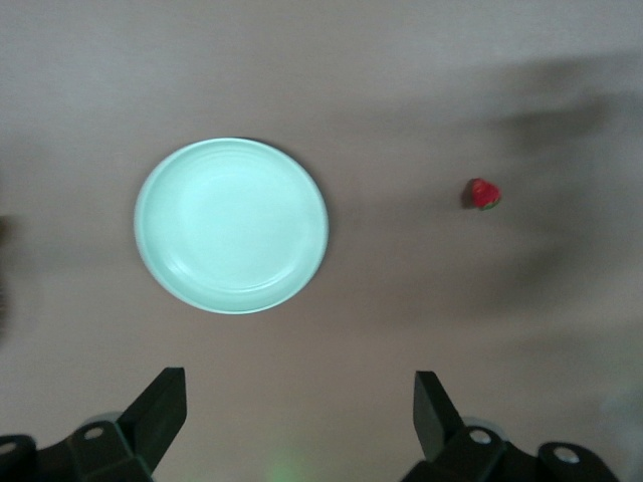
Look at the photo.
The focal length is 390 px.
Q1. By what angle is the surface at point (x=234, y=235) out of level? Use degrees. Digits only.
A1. 2

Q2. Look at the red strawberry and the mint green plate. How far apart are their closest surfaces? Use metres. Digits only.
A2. 0.174

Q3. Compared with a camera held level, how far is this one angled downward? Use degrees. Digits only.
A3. 69

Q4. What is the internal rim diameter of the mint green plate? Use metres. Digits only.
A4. 0.191

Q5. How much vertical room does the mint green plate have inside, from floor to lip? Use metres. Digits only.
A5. 0.022

